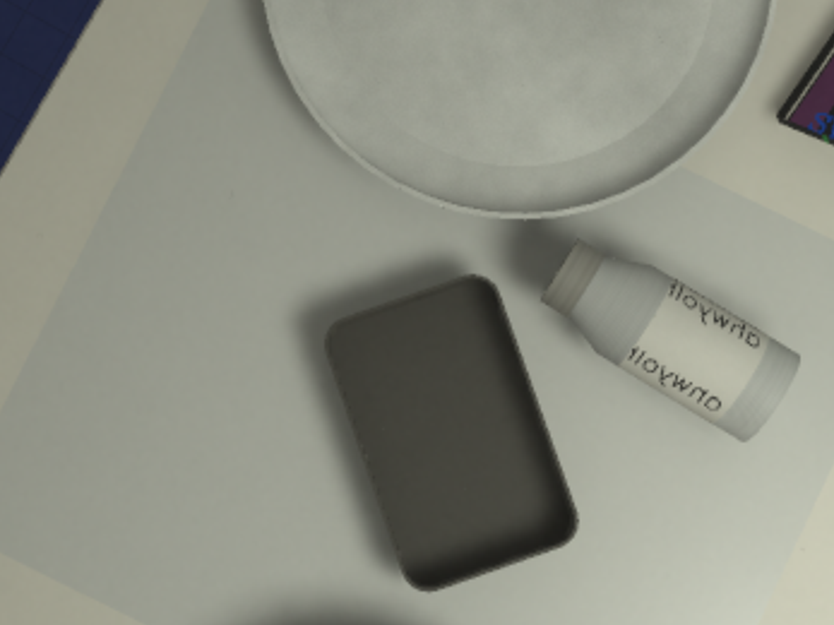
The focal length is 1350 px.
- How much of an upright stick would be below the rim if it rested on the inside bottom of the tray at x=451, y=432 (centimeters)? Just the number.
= 1.7
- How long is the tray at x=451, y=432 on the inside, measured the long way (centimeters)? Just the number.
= 11.5
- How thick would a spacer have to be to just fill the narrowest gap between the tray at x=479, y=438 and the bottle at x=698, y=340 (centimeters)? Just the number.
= 1.4
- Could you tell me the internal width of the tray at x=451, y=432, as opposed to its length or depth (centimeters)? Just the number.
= 7.3
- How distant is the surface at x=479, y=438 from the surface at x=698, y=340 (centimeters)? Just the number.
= 10.1
